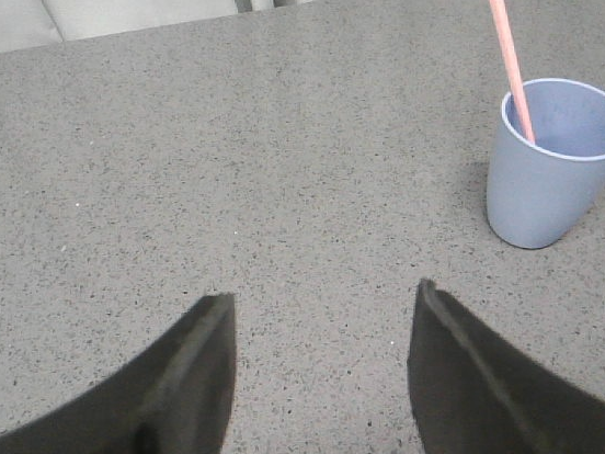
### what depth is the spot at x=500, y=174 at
~0.354 m

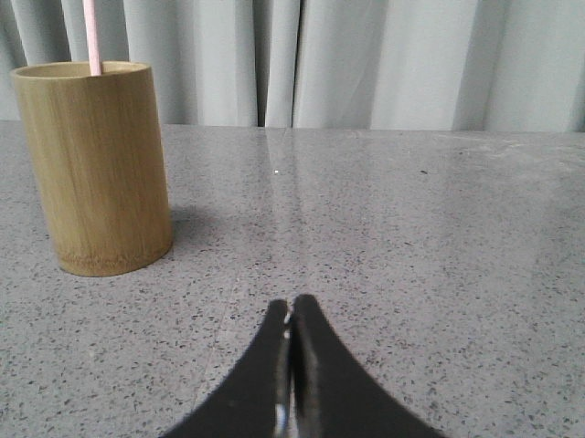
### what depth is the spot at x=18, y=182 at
~0.458 m

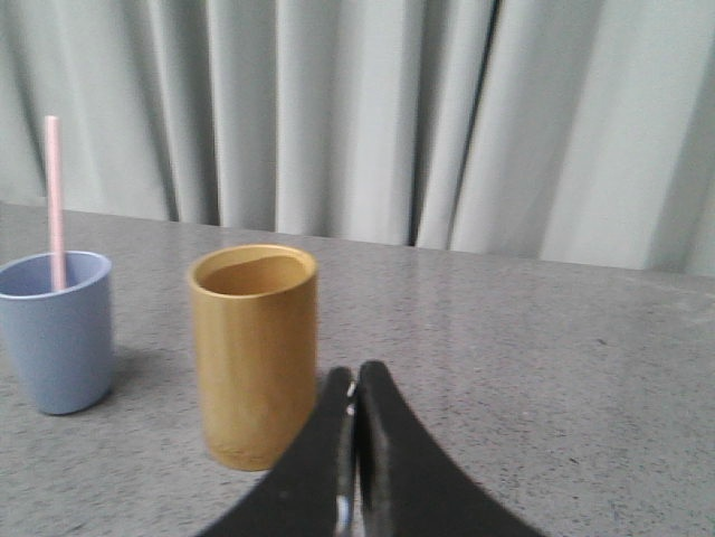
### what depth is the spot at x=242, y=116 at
~0.744 m

